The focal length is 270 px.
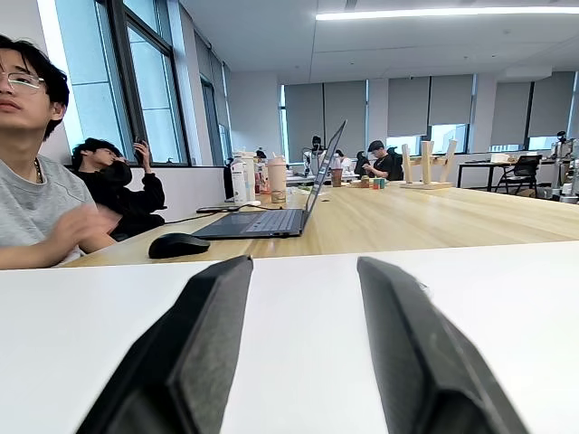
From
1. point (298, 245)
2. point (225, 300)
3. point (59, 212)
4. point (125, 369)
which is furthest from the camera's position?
point (59, 212)

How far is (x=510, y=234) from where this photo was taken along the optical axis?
18.19 inches

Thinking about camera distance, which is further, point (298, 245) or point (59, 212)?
point (59, 212)

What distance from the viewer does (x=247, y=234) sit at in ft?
1.74

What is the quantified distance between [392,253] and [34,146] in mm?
841

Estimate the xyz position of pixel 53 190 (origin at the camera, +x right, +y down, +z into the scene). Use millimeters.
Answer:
(-631, -120, 712)

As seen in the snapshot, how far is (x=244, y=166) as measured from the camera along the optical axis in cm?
95.7

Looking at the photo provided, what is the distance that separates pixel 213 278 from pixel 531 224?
632mm

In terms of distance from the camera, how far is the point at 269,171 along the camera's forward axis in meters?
1.02

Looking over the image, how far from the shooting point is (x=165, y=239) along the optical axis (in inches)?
17.61

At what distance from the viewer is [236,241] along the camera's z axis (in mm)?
513

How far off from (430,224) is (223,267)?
1.832 ft

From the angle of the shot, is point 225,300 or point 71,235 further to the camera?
point 71,235

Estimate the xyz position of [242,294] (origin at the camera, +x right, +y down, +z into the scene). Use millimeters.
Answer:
(-18, 19, 90)

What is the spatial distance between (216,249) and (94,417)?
44.1cm

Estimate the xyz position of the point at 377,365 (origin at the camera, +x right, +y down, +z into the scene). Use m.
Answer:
(0.023, 0.036, 0.077)

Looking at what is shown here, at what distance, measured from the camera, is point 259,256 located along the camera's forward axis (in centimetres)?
42.2

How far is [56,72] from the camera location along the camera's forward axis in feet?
2.16

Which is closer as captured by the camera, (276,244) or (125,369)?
(125,369)

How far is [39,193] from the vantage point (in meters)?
0.67

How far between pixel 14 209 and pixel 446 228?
3.029 ft

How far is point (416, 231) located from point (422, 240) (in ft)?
0.17

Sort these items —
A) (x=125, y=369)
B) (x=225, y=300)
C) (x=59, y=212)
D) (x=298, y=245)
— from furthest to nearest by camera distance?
(x=59, y=212)
(x=298, y=245)
(x=225, y=300)
(x=125, y=369)
